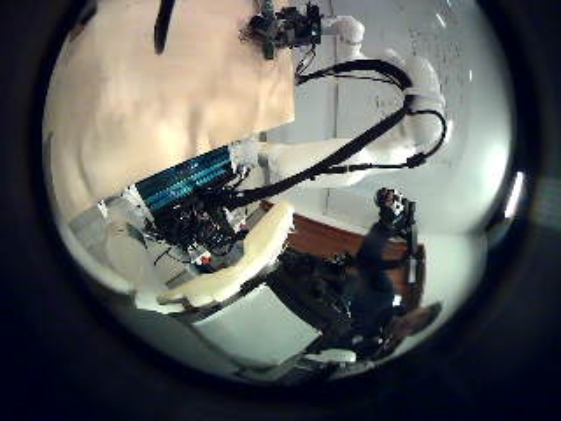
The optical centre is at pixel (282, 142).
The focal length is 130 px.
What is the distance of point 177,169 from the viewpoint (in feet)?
1.03

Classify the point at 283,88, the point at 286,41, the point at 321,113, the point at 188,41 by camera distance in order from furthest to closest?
the point at 321,113 > the point at 283,88 > the point at 286,41 > the point at 188,41

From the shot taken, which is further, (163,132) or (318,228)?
(318,228)

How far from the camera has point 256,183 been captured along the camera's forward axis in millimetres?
1651

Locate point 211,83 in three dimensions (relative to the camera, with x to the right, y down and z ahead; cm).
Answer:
(-19.8, -16.4, 32.2)

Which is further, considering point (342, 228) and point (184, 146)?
point (342, 228)

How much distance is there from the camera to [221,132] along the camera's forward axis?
381mm

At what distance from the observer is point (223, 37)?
0.31 meters

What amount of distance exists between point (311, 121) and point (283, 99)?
0.64 m

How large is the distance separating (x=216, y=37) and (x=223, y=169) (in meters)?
0.43

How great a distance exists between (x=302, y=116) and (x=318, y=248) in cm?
133.7

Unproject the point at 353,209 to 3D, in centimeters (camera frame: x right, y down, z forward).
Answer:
(74.0, 70.6, 119.3)

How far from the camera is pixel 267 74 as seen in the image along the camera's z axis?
0.52 m

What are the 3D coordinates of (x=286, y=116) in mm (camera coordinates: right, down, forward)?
(22, -136, 699)

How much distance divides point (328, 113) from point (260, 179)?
3.857 ft

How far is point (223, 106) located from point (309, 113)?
0.96 metres

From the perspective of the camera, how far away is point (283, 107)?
0.66m

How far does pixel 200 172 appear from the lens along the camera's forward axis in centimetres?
37.8

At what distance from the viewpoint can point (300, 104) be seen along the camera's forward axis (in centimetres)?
123.6

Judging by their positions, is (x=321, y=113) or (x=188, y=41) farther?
(x=321, y=113)

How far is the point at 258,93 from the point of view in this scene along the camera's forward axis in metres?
0.49

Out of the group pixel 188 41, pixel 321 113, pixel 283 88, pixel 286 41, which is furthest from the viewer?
pixel 321 113

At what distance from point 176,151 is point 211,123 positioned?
0.12m
